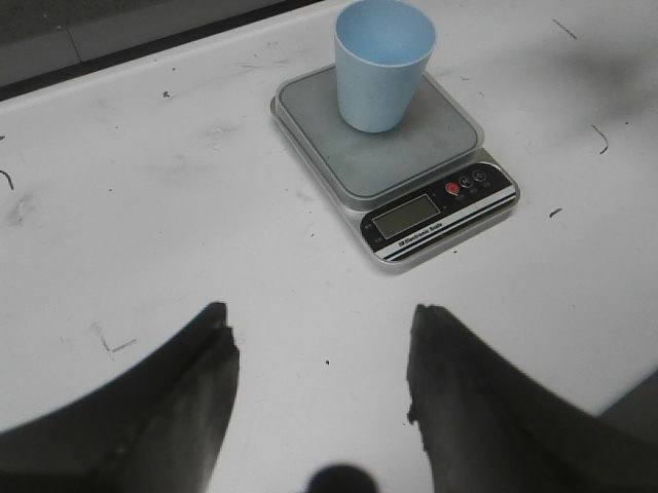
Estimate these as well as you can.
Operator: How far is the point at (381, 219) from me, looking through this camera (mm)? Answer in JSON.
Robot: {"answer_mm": 401}
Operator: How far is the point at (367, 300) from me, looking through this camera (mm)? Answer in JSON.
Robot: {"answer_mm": 386}
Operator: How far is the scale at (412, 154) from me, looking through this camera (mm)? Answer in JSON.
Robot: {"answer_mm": 420}
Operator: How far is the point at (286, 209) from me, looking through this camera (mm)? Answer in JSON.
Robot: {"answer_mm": 427}
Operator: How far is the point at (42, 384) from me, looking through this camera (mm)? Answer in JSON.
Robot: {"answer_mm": 339}
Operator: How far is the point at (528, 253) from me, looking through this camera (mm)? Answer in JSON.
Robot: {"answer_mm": 417}
